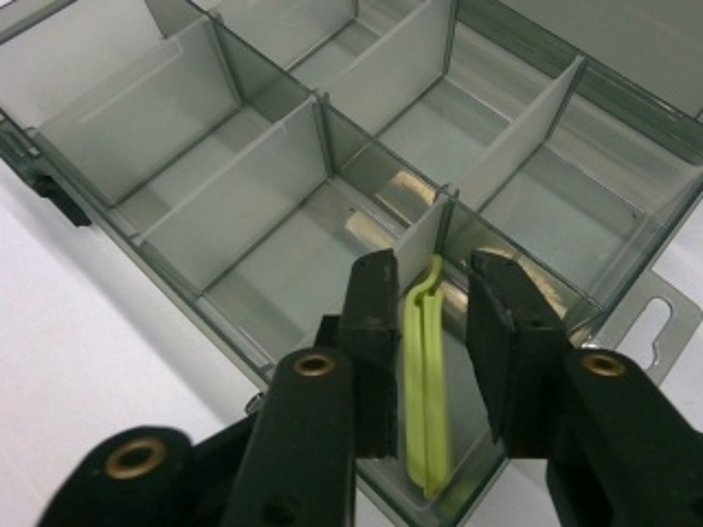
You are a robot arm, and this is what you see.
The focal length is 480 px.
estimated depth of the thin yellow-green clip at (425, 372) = 134 mm
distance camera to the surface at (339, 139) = 144 mm
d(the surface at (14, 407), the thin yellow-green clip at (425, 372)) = 122 mm
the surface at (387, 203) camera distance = 155 mm
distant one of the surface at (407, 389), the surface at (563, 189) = the surface at (563, 189)
